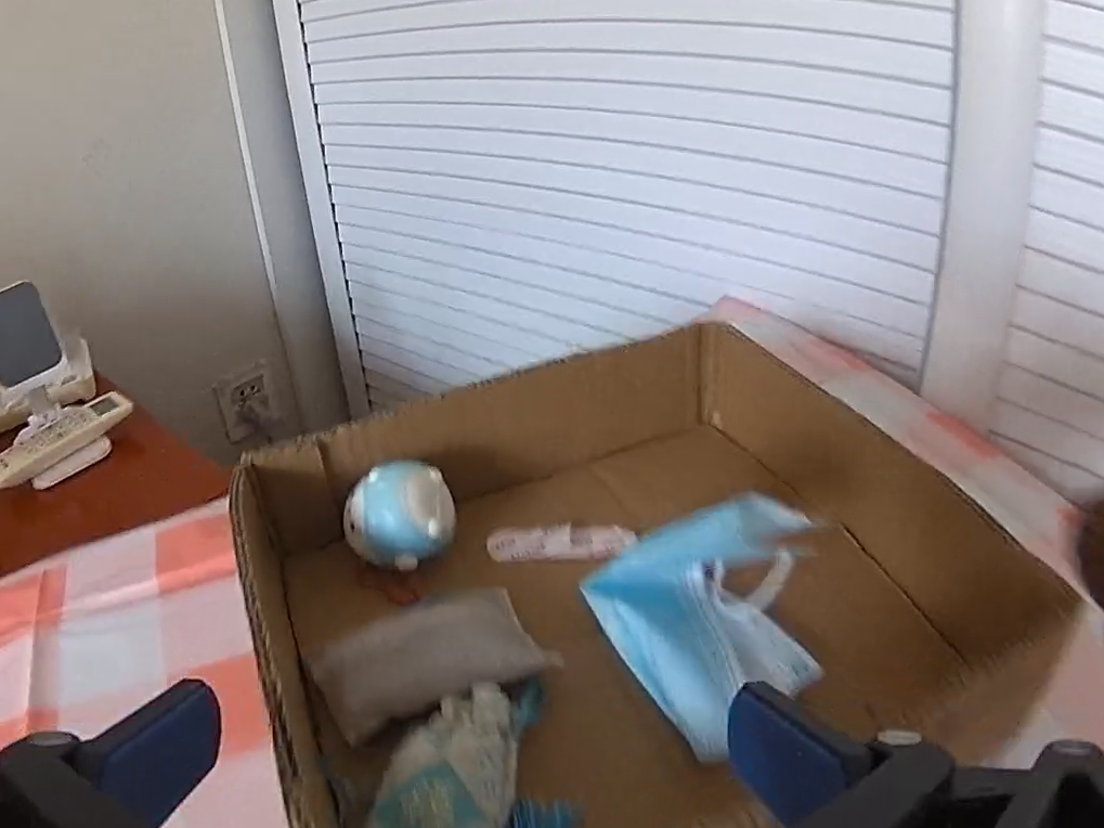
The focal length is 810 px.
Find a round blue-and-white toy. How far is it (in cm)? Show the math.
Pixel: (402, 516)
Endpoints: (343, 515), (455, 515)
Size in pixels = 455 - 343 = 112 px
Physical size ~ 4.8 cm
Distance from the camera = focal length * physical size / size in pixels = 810 * 4.8 / 112 = 34.7 cm
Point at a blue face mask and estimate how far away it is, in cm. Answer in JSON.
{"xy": [690, 643], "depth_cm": 27.6}
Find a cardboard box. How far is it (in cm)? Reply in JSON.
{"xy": [937, 629], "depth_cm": 28.4}
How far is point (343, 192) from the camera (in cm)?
88.0
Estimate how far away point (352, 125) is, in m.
0.806
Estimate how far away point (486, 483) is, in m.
0.399
